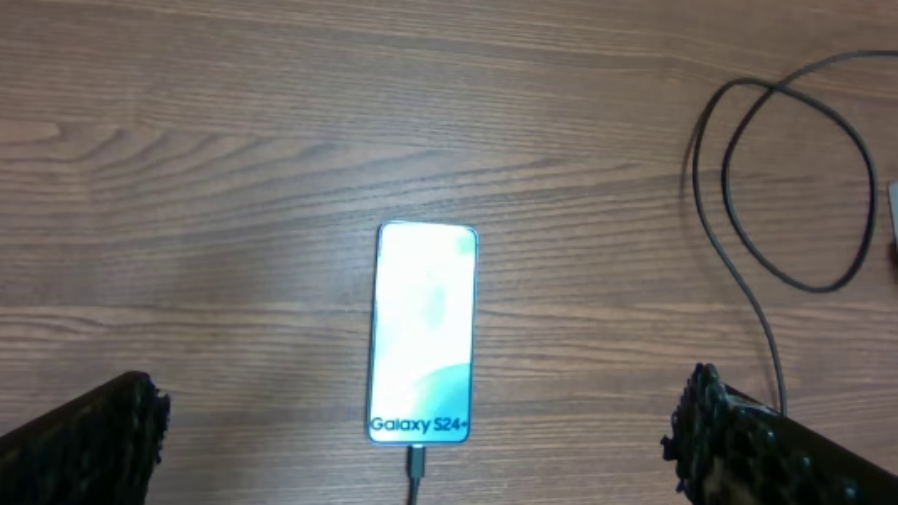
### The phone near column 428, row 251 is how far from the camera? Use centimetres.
41.1 cm from the camera.

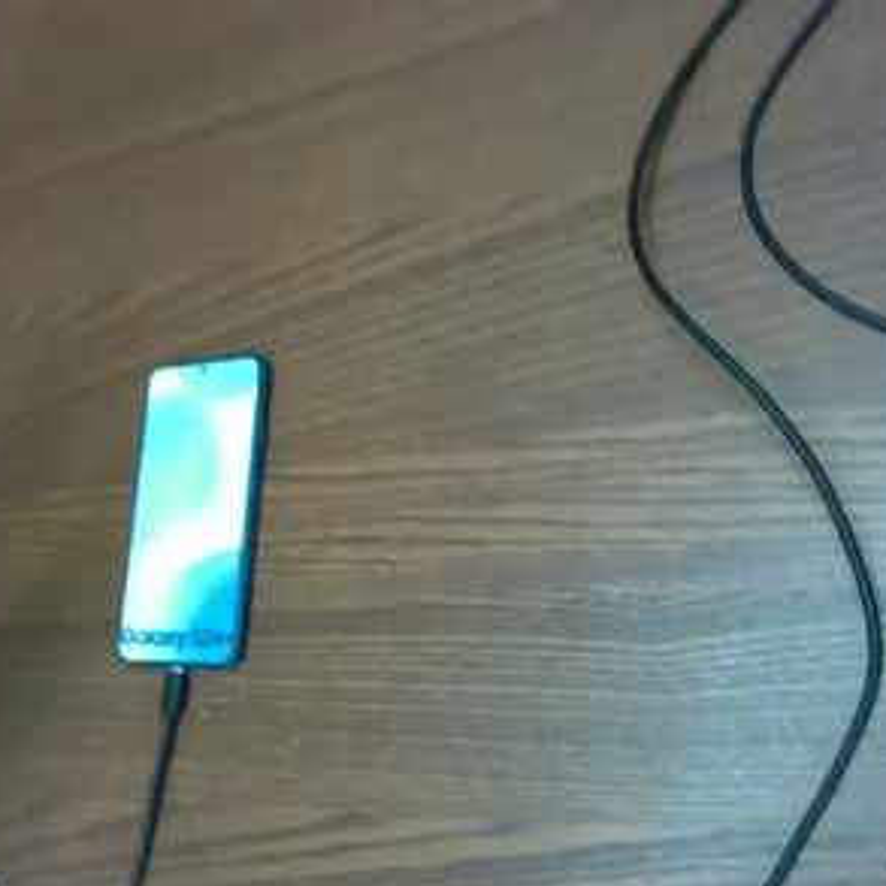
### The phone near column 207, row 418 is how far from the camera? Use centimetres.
50.5 cm from the camera.

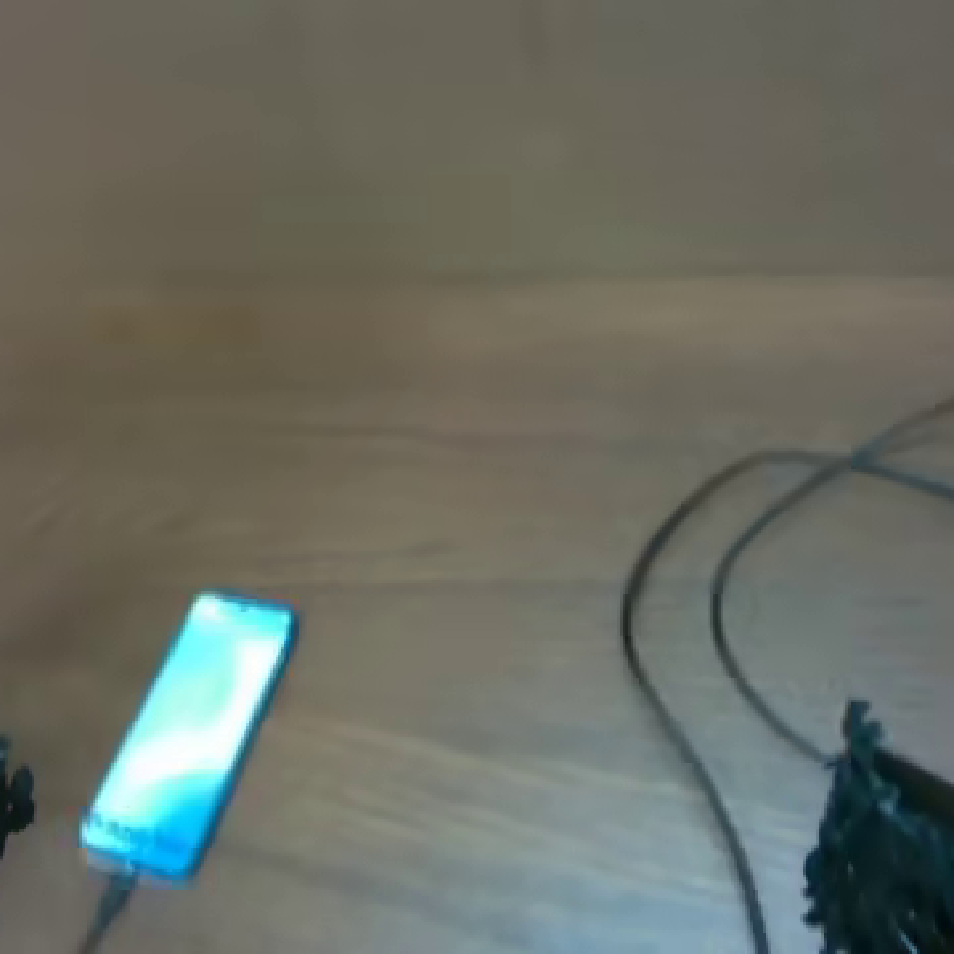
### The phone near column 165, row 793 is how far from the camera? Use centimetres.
47.3 cm from the camera.

